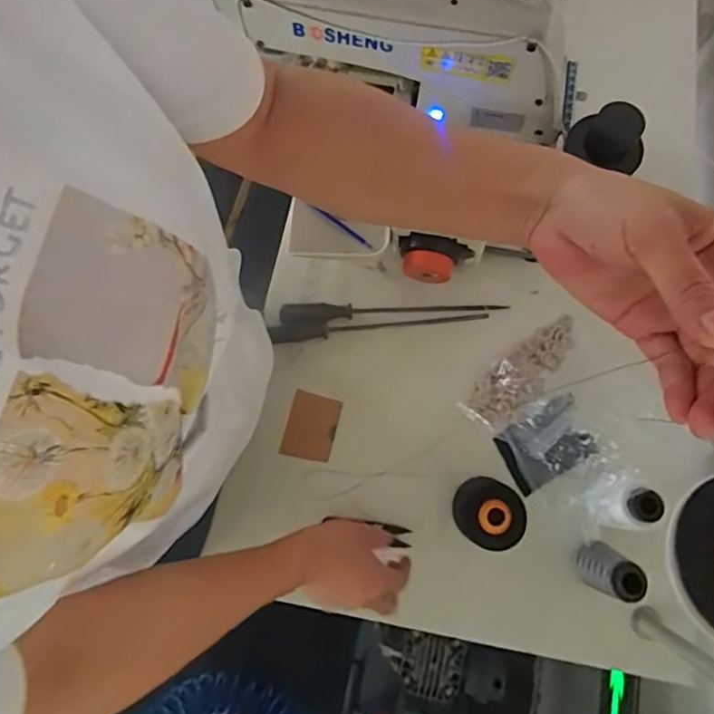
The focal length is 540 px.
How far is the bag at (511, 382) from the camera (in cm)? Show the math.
Edge pixels: (573, 320), (473, 420)
Actual size: about 16.5 cm
Size in pixels = sqrt((573 - 473)^2 + (420 - 320)^2) = 141 px
Depth = focal length * actual size / size in pixels = 540 * 16.5 / 141 = 63.2 cm
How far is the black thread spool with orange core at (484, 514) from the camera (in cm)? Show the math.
Edge pixels: (451, 514), (527, 514)
Actual size: about 7.7 cm
Size in pixels = 527 - 451 = 76 px
Depth = focal length * actual size / size in pixels = 540 * 7.7 / 76 = 54.7 cm
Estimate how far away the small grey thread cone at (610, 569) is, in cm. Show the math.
Edge pixels: (576, 551), (645, 597)
Actual size: about 8.2 cm
Size in pixels = sqrt((645 - 576)^2 + (597 - 551)^2) = 83 px
Depth = focal length * actual size / size in pixels = 540 * 8.2 / 83 = 53.3 cm
